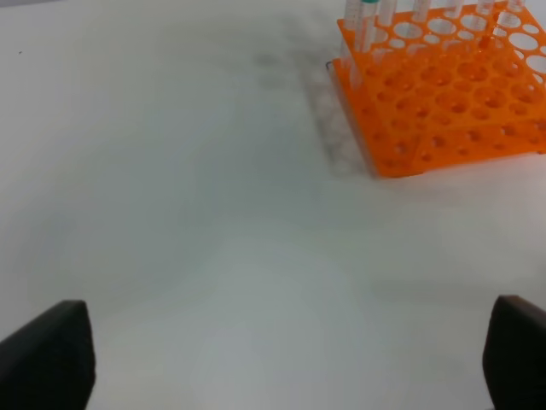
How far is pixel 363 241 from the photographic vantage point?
0.412 metres

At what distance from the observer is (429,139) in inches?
17.17

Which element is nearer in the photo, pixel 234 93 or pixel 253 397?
pixel 253 397

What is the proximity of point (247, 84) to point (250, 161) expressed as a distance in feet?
0.339

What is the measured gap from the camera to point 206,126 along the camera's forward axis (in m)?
0.481

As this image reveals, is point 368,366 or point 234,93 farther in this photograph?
point 234,93

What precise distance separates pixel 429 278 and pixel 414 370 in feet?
0.243

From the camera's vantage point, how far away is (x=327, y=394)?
338mm

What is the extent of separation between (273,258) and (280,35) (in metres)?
0.286

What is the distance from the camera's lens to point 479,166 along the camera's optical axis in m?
0.465

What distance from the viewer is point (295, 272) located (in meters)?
0.392

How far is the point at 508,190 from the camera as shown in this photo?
44.9 centimetres

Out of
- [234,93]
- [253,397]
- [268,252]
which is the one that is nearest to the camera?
[253,397]

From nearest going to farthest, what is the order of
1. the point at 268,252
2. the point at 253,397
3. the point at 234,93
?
the point at 253,397
the point at 268,252
the point at 234,93

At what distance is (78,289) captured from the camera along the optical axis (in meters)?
0.376

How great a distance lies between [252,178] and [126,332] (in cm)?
16.3

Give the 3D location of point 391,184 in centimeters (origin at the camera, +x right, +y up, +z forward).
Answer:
(9.8, 2.0, 44.8)

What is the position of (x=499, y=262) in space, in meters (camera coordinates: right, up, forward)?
(0.171, -0.042, 0.404)

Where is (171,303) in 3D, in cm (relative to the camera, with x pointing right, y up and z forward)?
(-7.6, -6.9, 37.3)

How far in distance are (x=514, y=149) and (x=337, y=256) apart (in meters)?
0.198

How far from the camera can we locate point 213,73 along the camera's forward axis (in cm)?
52.9

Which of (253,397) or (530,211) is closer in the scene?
(253,397)

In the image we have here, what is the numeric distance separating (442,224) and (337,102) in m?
0.163
